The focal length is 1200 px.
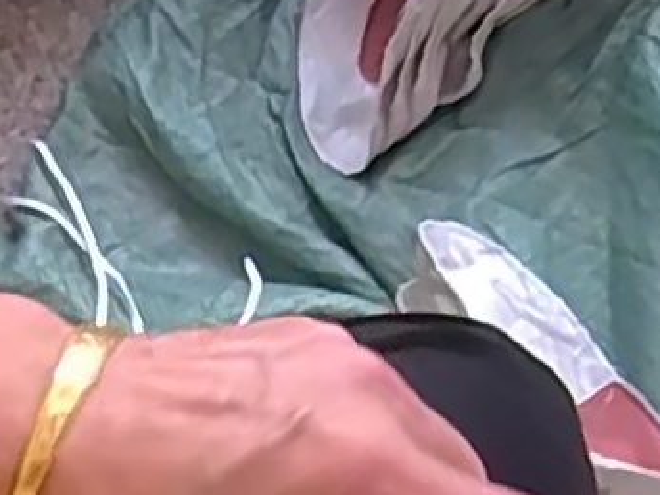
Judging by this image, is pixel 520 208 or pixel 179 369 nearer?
pixel 179 369

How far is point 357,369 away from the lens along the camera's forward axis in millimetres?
306

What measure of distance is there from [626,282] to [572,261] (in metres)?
0.042

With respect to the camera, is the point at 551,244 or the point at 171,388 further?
the point at 551,244

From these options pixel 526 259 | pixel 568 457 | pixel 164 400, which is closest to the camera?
pixel 164 400

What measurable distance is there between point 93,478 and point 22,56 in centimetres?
73.3

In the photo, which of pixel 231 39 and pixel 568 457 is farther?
pixel 231 39

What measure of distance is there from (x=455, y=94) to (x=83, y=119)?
0.284 meters

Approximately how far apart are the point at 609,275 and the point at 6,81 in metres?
0.495

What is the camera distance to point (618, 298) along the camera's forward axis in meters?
0.892

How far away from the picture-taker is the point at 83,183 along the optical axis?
0.890 m

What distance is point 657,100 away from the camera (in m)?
0.896

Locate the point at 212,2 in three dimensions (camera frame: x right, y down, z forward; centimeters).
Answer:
(-9.4, -19.5, 94.8)

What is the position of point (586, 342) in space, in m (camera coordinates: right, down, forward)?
(0.181, 0.067, 0.848)

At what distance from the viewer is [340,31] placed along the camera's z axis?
0.958 m

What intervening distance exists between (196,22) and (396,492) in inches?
27.67

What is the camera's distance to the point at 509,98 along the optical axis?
3.096 feet

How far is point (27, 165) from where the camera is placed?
873 mm

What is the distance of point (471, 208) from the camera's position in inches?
35.17

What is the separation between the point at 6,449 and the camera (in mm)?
284

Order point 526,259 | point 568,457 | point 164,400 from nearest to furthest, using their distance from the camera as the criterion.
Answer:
point 164,400 < point 568,457 < point 526,259

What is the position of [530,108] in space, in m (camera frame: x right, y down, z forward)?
(0.159, -0.111, 0.946)

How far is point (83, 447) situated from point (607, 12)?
0.783 metres
